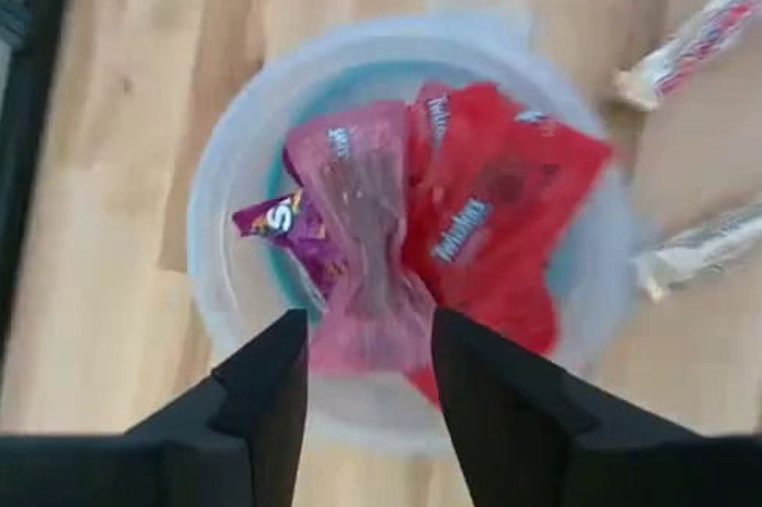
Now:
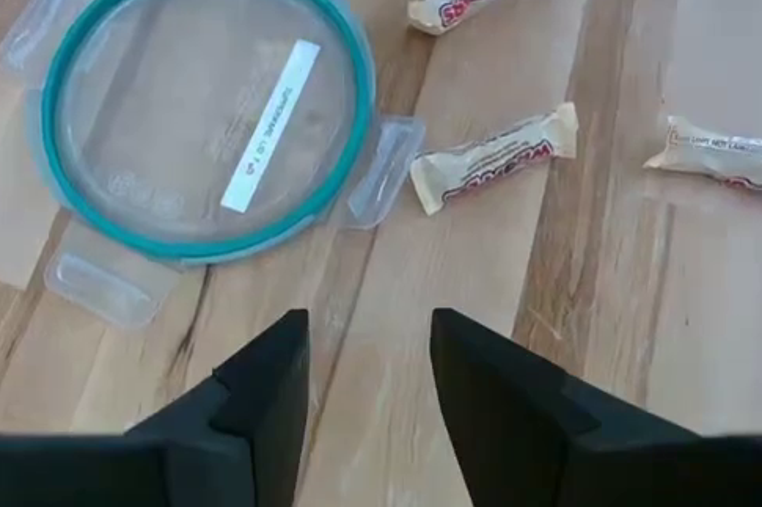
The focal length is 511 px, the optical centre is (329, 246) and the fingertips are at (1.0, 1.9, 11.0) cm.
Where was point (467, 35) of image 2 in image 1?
[684, 99]
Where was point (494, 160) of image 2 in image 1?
[734, 248]
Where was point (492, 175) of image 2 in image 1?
[733, 262]
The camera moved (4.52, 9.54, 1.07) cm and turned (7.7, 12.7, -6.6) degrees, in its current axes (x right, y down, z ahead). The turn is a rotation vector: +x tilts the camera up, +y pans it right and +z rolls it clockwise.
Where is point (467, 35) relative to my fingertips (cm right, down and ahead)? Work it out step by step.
Same point in image 1: (684, 99)
Lens distortion: small
Without the rotation = (684, 99) rotated by (-7.7, -12.7, 6.6) degrees = (539, 213)
Parallax in y = 213 - 35 = 178 px
Pixels from centre = 213 - 246 = -33 px
Depth = (focal length * move down - pixels from centre * move ahead) / parallax = (511 * 9.54 - (-33) * 1.07) / 178 = (4874.94 - (-35.31)) / 178 = 4910.25 / 178 = 27.6 cm
Right of the camera = (x - centre x) * depth / focal length = (467 - 329) * 27.6 / 511 = 7.5 cm
Down from the camera = (y - centre y) * depth / focal length = (35 - 246) * 27.6 / 511 = -11.4 cm
Offset = (right, down, depth) - fingertips = (7.5, -11.4, 27.6) - (1.0, 1.9, 11.0) = (6.5, -13.3, 16.6) cm
Between the fingers? no
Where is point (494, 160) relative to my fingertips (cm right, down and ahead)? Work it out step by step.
Same point in image 1: (734, 248)
Lens distortion: small
Without the rotation = (734, 248) rotated by (-7.7, -12.7, 6.6) degrees = (573, 348)
Parallax in y = 348 - 160 = 188 px
Pixels from centre = 348 - 246 = 102 px
Depth = (focal length * move down - pixels from centre * move ahead) / parallax = (511 * 9.54 - 102 * 1.07) / 188 = (4874.94 - 109.14) / 188 = 4765.8 / 188 = 25.4 cm
Right of the camera = (x - centre x) * depth / focal length = (494 - 329) * 25.4 / 511 = 8.2 cm
Down from the camera = (y - centre y) * depth / focal length = (160 - 246) * 25.4 / 511 = -4.3 cm
Offset = (right, down, depth) - fingertips = (8.2, -4.3, 25.4) - (1.0, 1.9, 11.0) = (7.2, -6.2, 14.4) cm
Between the fingers? no
